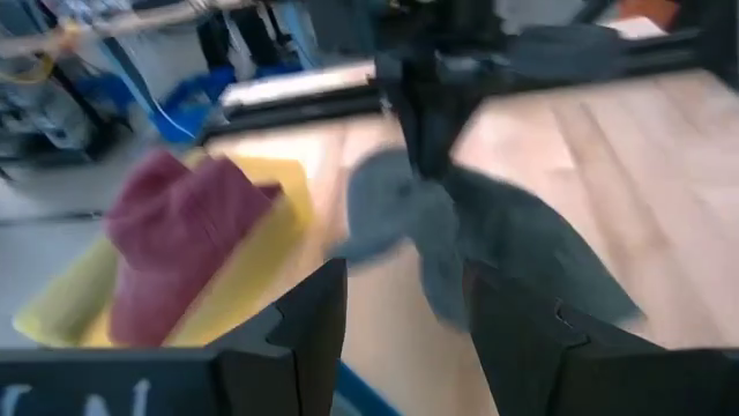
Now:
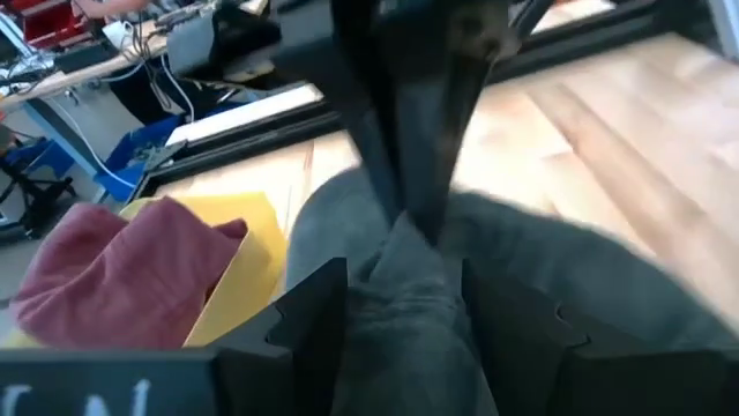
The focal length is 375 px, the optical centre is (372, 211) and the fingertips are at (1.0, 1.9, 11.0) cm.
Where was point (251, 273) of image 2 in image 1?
[280, 229]
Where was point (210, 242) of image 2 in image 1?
[252, 198]
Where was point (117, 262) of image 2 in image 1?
[181, 202]
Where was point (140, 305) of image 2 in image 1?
[195, 238]
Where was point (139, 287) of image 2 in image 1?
[195, 223]
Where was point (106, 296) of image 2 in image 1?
[171, 227]
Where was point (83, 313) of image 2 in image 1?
[153, 237]
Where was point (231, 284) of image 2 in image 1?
[264, 236]
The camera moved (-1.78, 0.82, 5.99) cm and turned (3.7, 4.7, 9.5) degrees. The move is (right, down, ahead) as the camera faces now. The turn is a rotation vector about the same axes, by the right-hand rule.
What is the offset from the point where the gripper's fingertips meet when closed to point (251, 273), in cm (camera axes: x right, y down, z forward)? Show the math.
Same point in image 1: (280, 229)
Lens distortion: small
Without the rotation = (280, 229) rotated by (-3.7, -4.7, -9.5) degrees = (252, 272)
Shift in x = 252 - 251 = 1 px, too small to triangulate
Estimated depth ≈ 31.7 cm
Right of the camera = (x - centre x) × depth / focal length = (251 - 372) × 31.7 / 375 = -10.2 cm
Down from the camera = (y - centre y) × depth / focal length = (273 - 211) × 31.7 / 375 = 5.2 cm
Offset = (right, down, depth) - fingertips = (-10.2, 5.2, 31.7) - (1.0, 1.9, 11.0) = (-11.2, 3.3, 20.7) cm
Between the fingers? no
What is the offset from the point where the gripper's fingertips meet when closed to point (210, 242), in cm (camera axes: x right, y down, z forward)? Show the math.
Same point in image 1: (252, 198)
Lens distortion: small
Without the rotation = (252, 198) rotated by (-3.7, -4.7, -9.5) degrees = (219, 245)
Shift in x = 219 - 210 = 9 px, too small to triangulate
Estimated depth ≈ 28.7 cm
Right of the camera = (x - centre x) × depth / focal length = (210 - 372) × 28.7 / 375 = -12.4 cm
Down from the camera = (y - centre y) × depth / focal length = (242 - 211) × 28.7 / 375 = 2.4 cm
Offset = (right, down, depth) - fingertips = (-12.4, 2.4, 28.7) - (1.0, 1.9, 11.0) = (-13.4, 0.5, 17.7) cm
Between the fingers? no
